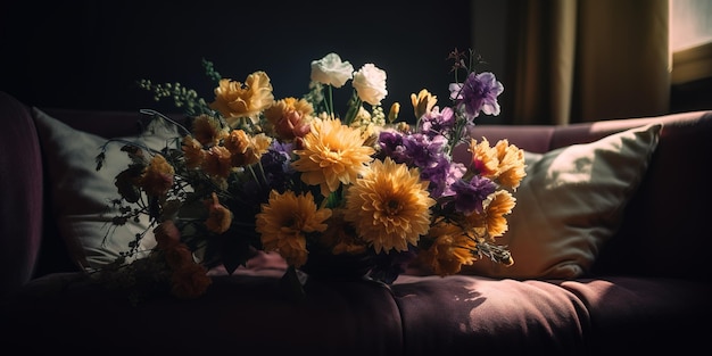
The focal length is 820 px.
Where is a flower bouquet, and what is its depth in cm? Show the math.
Position in the image: (316, 180)
Endpoints: (122, 200), (521, 163)
Span in pixels = sqrt((521 - 122)^2 + (200 - 163)^2) = 401 px
Actual span: about 54.1 cm
Distance = focal length * actual span / span in pixels = 820 * 54.1 / 401 = 110.6 cm
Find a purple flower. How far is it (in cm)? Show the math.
Position in the image: (478, 94)
Endpoints: (450, 96), (503, 90)
Span in pixels = sqrt((503 - 450)^2 + (96 - 90)^2) = 53 px
Actual span: about 7.1 cm
Distance = focal length * actual span / span in pixels = 820 * 7.1 / 53 = 109.8 cm
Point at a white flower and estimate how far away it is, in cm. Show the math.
Position in the image: (331, 71)
Endpoints: (312, 68), (353, 73)
Span in pixels = sqrt((353 - 312)^2 + (73 - 68)^2) = 41 px
Actual span: about 5.8 cm
Distance = focal length * actual span / span in pixels = 820 * 5.8 / 41 = 116.0 cm
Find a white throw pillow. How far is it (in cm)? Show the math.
Position in the image: (572, 204)
Endpoints: (499, 276), (652, 124)
Span in pixels = sqrt((652 - 499)^2 + (276 - 124)^2) = 216 px
Actual span: about 37.5 cm
Distance = focal length * actual span / span in pixels = 820 * 37.5 / 216 = 142.4 cm
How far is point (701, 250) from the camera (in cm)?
135.7
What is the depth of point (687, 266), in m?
1.37
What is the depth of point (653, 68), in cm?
170.5
